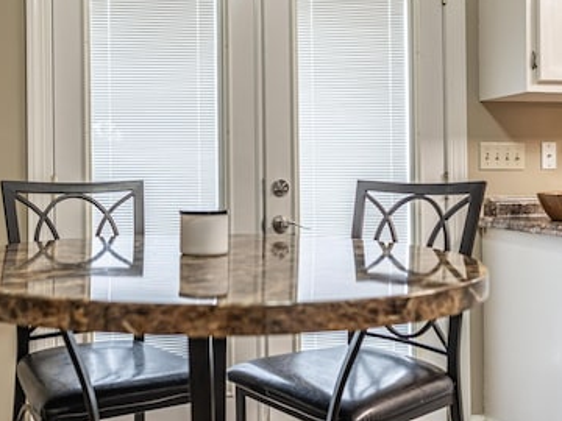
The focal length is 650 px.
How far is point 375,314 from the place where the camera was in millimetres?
858

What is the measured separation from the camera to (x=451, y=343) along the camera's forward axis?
68.7 inches

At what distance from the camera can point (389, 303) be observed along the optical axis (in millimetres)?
864

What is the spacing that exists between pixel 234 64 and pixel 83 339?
1129mm

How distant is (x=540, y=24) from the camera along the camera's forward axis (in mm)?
2376

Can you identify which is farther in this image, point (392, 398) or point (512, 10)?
point (512, 10)

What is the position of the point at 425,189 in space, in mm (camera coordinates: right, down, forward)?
(414, -63, 1923)

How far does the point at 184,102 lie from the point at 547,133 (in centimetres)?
149

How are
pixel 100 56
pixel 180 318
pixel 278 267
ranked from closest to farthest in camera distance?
pixel 180 318
pixel 278 267
pixel 100 56

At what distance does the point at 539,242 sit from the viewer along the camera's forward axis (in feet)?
7.84

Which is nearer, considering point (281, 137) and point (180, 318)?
point (180, 318)

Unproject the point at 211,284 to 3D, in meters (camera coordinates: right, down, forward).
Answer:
(-0.10, 0.11, 0.96)

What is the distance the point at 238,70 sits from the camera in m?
2.40

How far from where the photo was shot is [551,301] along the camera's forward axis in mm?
2331

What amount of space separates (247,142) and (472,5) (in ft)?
3.57

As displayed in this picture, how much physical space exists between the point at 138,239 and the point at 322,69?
3.67 feet

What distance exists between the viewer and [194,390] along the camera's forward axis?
1115mm

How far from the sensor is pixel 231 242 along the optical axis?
160 centimetres

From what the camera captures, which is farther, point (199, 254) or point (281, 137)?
point (281, 137)

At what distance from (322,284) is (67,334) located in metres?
0.69

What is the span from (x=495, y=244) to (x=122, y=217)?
1.43m

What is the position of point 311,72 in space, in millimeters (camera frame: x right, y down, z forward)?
(114, -527, 2484)

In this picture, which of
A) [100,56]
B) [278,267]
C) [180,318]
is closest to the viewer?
[180,318]
